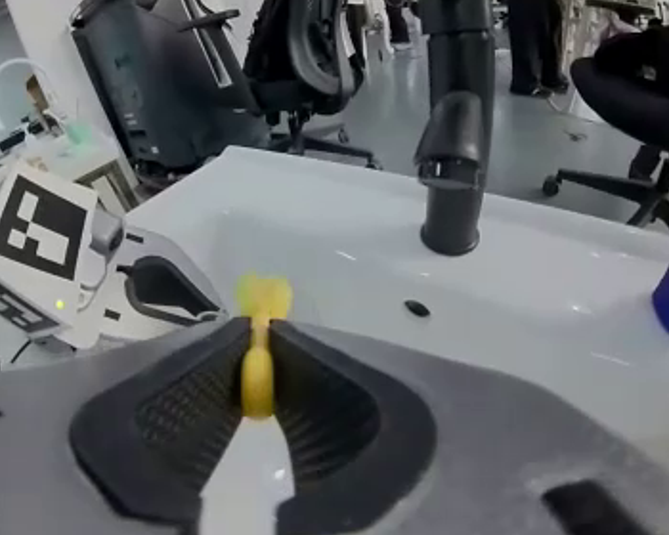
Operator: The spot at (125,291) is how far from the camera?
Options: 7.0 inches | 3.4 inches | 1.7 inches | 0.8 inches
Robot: 7.0 inches
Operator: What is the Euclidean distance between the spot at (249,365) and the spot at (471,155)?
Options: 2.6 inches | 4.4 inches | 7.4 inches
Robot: 4.4 inches
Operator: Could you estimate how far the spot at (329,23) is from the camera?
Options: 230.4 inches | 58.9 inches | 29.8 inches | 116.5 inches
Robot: 29.8 inches
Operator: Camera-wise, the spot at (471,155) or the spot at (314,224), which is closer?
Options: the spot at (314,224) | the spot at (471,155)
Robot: the spot at (471,155)
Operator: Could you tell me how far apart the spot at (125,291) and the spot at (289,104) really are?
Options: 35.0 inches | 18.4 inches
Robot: 35.0 inches
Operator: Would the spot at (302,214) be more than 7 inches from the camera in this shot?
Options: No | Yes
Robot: Yes
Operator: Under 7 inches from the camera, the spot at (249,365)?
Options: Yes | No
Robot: Yes
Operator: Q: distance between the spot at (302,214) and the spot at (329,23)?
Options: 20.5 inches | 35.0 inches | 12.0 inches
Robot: 35.0 inches
